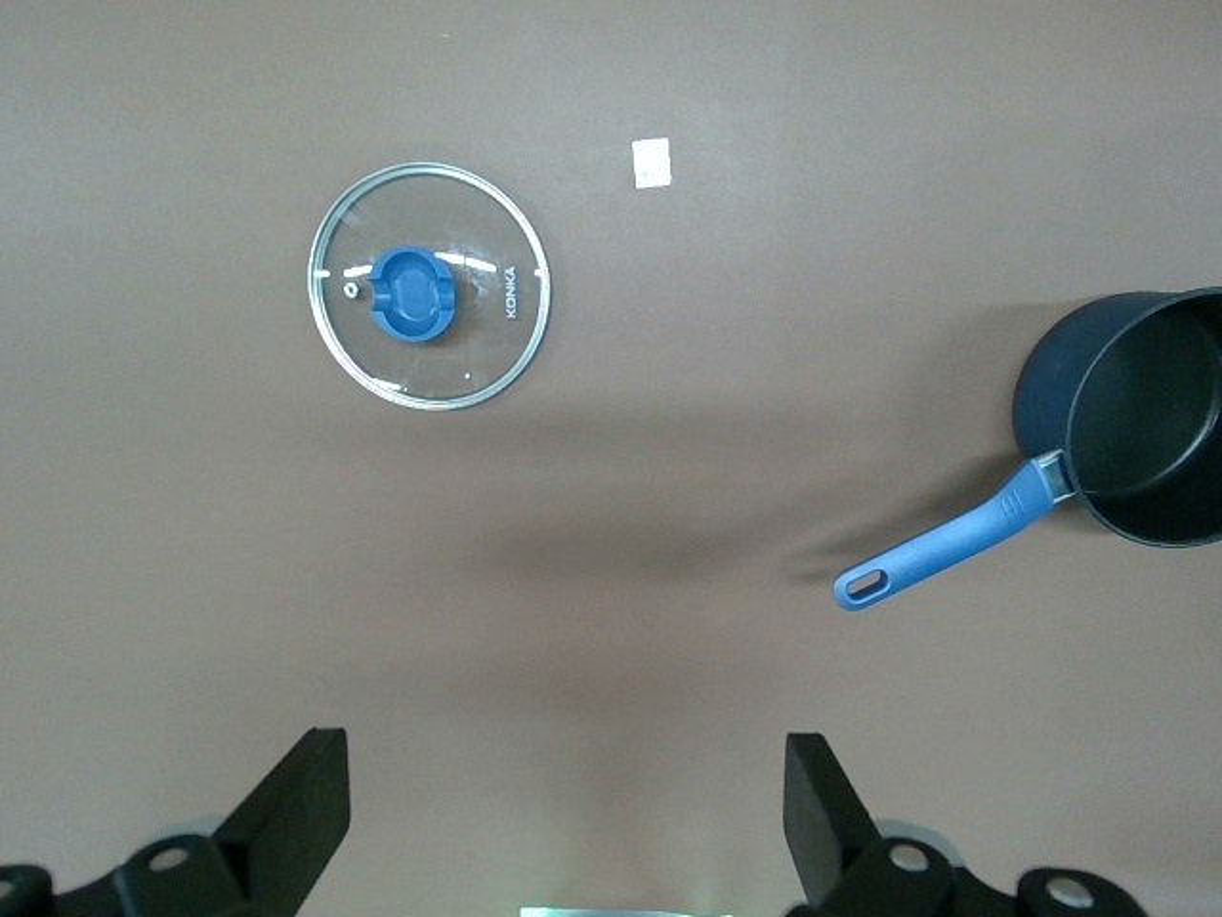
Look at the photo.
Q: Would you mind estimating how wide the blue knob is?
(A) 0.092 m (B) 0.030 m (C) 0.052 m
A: C
